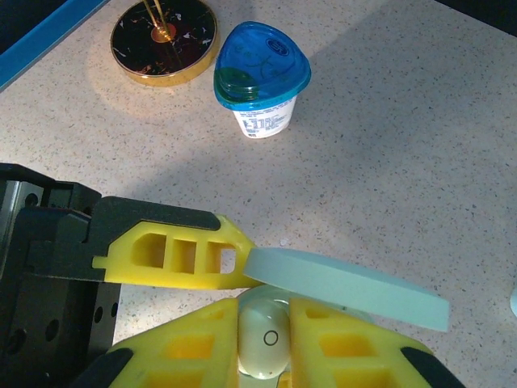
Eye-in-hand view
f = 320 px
Suppose the lid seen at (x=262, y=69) and the small rounded mint-white plastic earbud seen at (x=262, y=331) were shifted, keeping their distances from the camera, so it looked straight through both. Which would be in front, the lid or the small rounded mint-white plastic earbud seen at (x=262, y=331)?
[A] the small rounded mint-white plastic earbud
[B] the lid
A
If an ultrasonic sensor beside the lens pinged both, which echo would return last: the lid or the small rounded mint-white plastic earbud seen at (x=262, y=331)?
[A] the lid
[B] the small rounded mint-white plastic earbud
A
With y measured downward from the top of the image, whose center has the lower y number, the small rounded mint-white plastic earbud seen at (x=262, y=331) or the lid?
[A] the lid
[B] the small rounded mint-white plastic earbud
A
